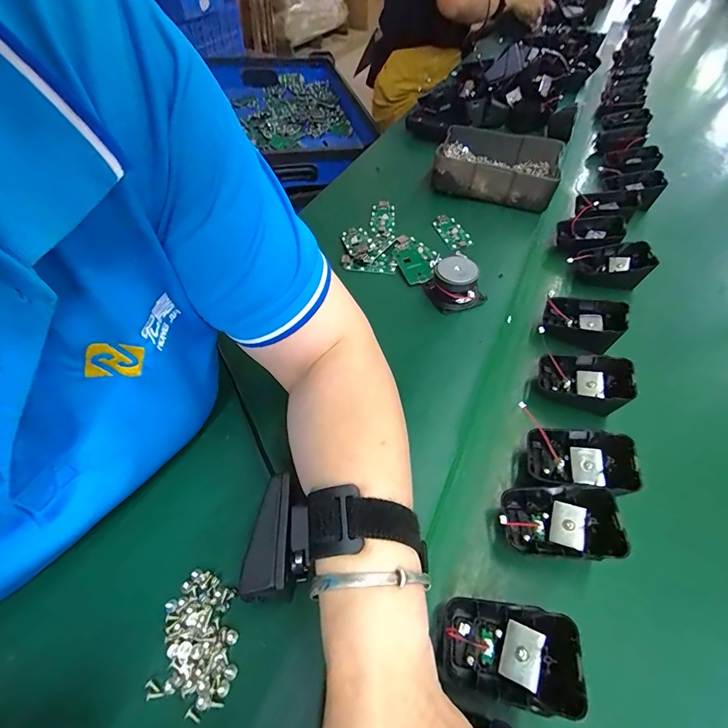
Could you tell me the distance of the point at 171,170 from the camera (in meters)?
0.174

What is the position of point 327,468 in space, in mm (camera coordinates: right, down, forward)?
(-22, 62, 222)

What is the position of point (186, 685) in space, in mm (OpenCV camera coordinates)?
(-99, 179, 208)

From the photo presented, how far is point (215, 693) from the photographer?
20.7 cm

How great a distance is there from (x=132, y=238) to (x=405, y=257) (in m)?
0.305

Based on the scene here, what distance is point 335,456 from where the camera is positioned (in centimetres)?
22.1

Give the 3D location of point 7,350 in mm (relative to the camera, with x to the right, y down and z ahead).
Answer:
(-140, -5, 147)

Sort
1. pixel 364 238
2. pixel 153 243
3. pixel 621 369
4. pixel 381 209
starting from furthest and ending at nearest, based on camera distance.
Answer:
1. pixel 381 209
2. pixel 364 238
3. pixel 621 369
4. pixel 153 243

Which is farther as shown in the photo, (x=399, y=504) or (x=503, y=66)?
(x=503, y=66)

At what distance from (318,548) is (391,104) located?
50.90 inches

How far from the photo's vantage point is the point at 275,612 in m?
0.227

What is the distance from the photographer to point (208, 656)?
0.709ft

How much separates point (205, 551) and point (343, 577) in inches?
4.69

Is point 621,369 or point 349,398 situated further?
point 621,369

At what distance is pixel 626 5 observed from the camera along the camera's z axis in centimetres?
131.5

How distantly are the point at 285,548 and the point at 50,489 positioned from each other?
0.450 feet

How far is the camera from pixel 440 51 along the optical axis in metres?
1.053

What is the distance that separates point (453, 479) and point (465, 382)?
0.309 ft

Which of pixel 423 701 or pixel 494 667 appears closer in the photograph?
pixel 423 701

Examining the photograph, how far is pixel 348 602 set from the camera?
0.595ft

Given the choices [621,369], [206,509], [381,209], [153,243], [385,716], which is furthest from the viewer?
[381,209]

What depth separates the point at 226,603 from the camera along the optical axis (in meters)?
0.233
